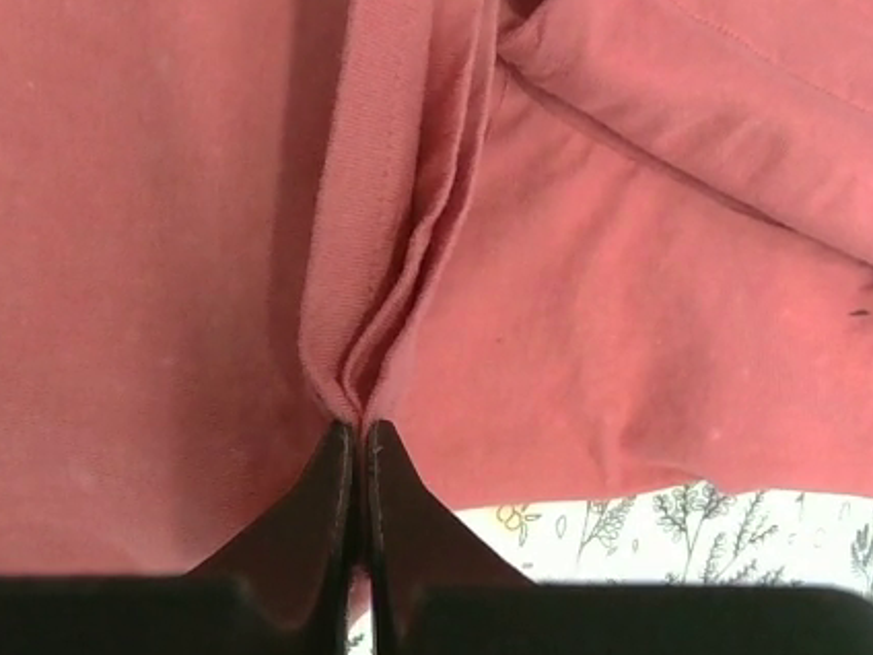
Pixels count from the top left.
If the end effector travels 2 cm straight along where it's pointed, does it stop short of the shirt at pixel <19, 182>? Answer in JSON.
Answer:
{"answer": true}
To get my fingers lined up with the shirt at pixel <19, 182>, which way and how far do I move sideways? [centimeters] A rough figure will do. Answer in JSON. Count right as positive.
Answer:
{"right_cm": -6}
